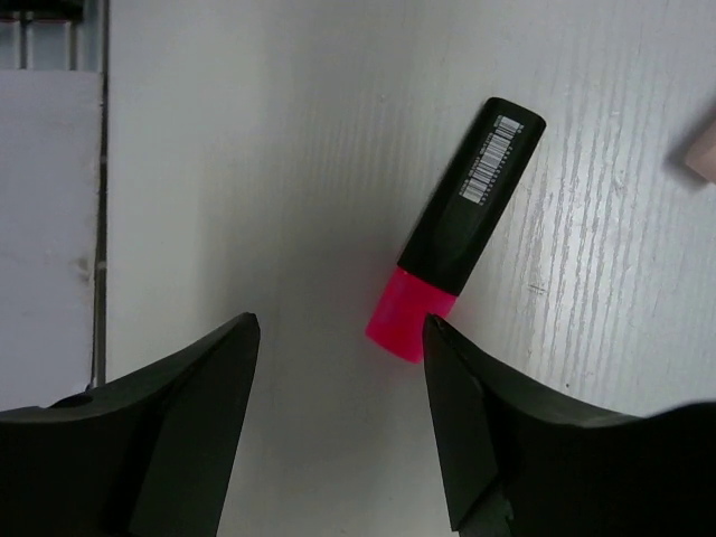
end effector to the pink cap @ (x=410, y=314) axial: 1.4cm.
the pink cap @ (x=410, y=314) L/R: Right.
